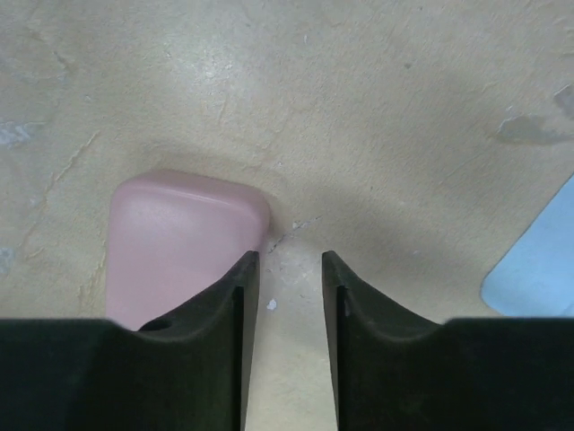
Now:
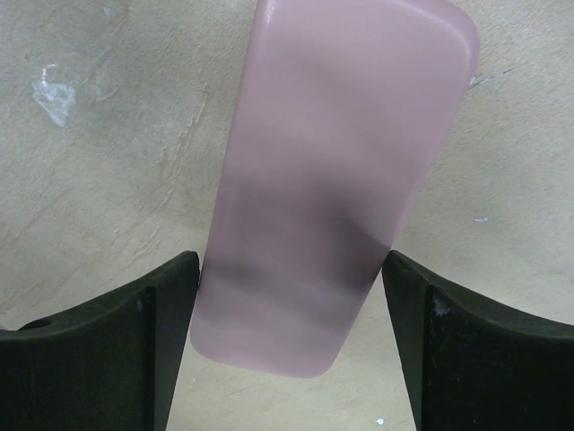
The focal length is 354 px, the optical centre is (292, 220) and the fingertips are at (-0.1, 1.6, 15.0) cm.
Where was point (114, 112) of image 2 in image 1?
[42, 264]
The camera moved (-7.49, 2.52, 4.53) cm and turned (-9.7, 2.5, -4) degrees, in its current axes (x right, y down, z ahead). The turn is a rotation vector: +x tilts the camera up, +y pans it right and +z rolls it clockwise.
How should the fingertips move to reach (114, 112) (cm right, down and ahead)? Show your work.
Same point in image 1: (42, 264)
Lens distortion: small
Without the rotation = (42, 264) rotated by (9.7, -2.5, 4) degrees = (18, 186)
Parallax in x = 18 − 114 = -96 px
Pixels from centre = 18 − 292 = -274 px
Depth = (focal length × move right − pixels from centre × move ahead) / parallax = (354 × (-7.49) − (-274) × 4.53) / (-96) = (-2651.46 − (-1241.22)) / (-96) = -1410.24 / (-96) = 14.7 cm
Right of the camera = (x − centre x) × depth / focal length = (114 − 292) × 14.7 / 354 = -7.4 cm
Down from the camera = (y − centre y) × depth / focal length = (112 − 220) × 14.7 / 354 = -4.5 cm
From the fingertips = (right, down, depth) − fingertips = (-7.4, -4.5, 14.7) − (-0.1, 1.6, 15.0) = (-7.3, -6.1, -0.3) cm
Would closing now pinch that exact spot? no
